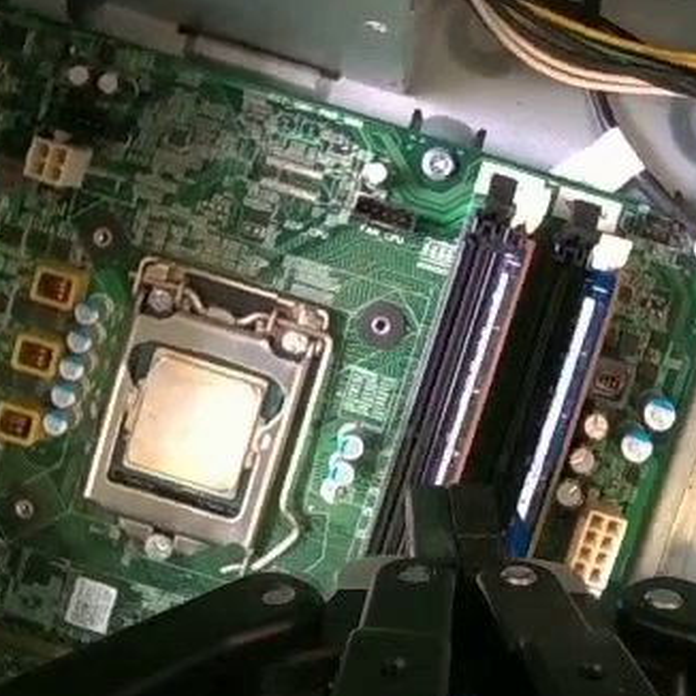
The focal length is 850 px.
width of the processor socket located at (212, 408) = 0.050 m.
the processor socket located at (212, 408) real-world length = 0.070 m.
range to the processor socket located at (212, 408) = 0.213 m.
